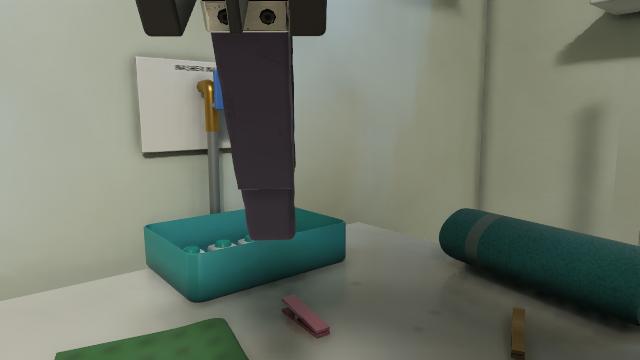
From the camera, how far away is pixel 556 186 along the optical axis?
108.5 centimetres

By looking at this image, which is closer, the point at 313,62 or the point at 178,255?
the point at 178,255

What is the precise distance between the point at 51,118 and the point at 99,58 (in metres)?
0.105

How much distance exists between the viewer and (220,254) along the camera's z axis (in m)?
0.492

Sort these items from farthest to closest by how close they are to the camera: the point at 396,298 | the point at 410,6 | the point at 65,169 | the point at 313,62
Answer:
the point at 410,6
the point at 313,62
the point at 65,169
the point at 396,298

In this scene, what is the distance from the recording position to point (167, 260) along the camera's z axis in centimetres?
53.0

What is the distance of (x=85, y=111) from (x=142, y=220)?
178mm

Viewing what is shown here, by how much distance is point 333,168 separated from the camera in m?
0.889

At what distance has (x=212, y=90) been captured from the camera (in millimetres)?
651

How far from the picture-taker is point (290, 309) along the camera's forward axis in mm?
461

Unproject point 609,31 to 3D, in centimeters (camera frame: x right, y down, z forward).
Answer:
(65.6, -33.6, 96.3)

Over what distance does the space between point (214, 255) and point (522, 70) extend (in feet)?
3.239

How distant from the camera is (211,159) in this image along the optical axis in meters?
0.668

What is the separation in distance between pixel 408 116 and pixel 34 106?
751 mm

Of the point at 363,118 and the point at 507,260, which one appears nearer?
the point at 507,260

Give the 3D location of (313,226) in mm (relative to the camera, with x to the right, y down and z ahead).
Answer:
(-10, 75, 683)

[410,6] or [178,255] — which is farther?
[410,6]

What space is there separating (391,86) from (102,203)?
25.46 inches

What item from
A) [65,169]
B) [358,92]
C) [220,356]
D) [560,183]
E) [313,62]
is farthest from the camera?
[560,183]

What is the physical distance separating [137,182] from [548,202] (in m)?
0.986

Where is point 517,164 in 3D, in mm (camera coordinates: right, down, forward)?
(538, -42, 1158)

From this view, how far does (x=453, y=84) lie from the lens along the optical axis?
3.678ft

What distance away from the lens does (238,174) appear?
0.595ft
